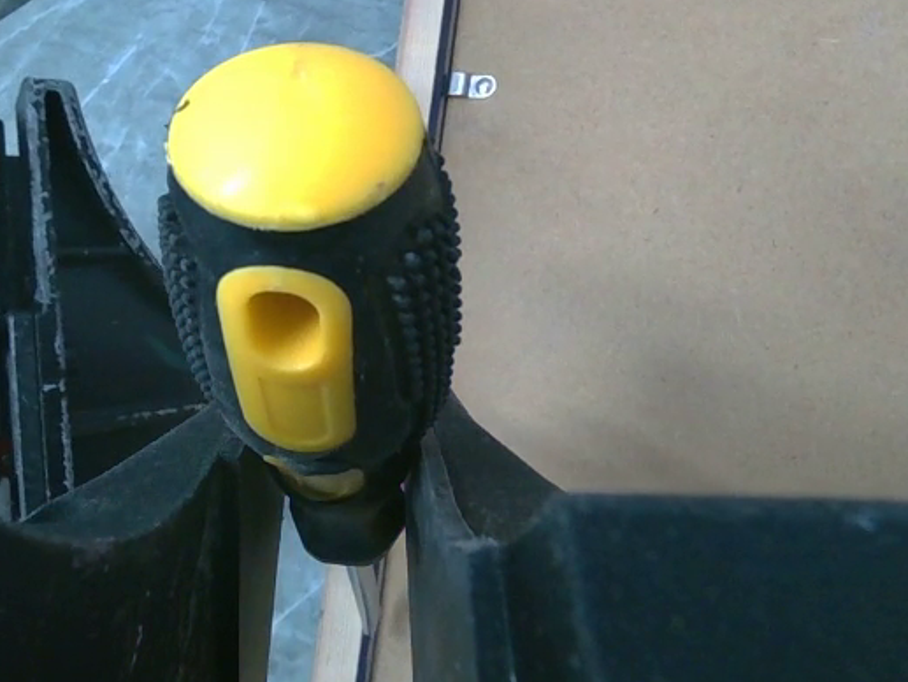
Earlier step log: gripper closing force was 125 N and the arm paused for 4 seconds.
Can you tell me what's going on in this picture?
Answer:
Dark gripper jaws are holding a hand tool by its handle above a brown board with a wooden edge and a grey surface beside it.
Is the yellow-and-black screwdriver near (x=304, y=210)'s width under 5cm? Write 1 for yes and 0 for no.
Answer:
1
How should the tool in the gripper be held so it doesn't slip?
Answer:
Grip it firmly around the textured black rubber sides of its handle.
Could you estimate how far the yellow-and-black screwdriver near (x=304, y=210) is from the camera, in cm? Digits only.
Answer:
6.2
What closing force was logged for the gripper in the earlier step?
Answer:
125 N
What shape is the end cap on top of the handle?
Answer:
The end cap is rounded, like a smooth disc or shallow dome.
